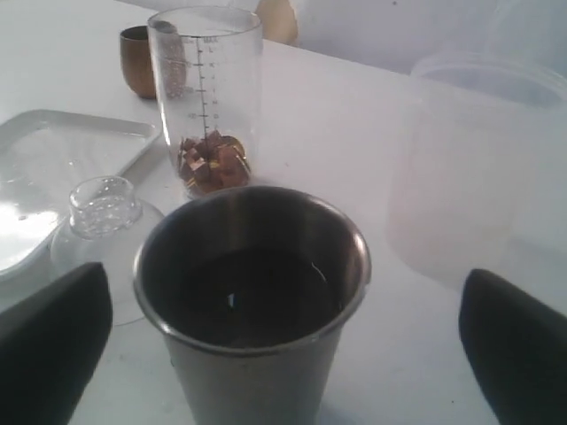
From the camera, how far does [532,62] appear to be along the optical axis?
1.955 feet

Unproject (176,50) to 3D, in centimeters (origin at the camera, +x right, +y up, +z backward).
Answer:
(-7.5, 10.3, -31.4)

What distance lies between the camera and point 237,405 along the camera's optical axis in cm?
16.6

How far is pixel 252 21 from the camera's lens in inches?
14.05

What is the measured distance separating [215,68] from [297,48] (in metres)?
0.517

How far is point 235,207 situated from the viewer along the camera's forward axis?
0.209 metres

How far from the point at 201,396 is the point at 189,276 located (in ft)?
0.184

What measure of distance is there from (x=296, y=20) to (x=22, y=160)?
524mm

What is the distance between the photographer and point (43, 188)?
41.3 centimetres

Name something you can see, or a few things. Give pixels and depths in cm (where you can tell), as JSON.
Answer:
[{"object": "cap", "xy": [104, 207], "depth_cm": 29.7}, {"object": "frosted cup", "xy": [469, 168]}, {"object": "measuring cup", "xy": [205, 97], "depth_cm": 33.5}, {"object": "steel tumbler", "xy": [252, 372], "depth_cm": 14.7}]

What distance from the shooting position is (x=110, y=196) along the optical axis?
302 millimetres

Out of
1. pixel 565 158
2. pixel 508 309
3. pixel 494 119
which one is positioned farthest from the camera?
pixel 565 158

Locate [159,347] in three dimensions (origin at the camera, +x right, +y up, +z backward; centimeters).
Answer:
(-7.8, -9.7, -27.9)

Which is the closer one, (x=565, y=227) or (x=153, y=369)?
(x=153, y=369)

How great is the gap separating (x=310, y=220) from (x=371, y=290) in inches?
5.43

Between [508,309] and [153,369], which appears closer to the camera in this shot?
[508,309]

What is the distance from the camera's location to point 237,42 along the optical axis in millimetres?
322

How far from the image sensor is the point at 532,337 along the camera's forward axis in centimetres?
9.0
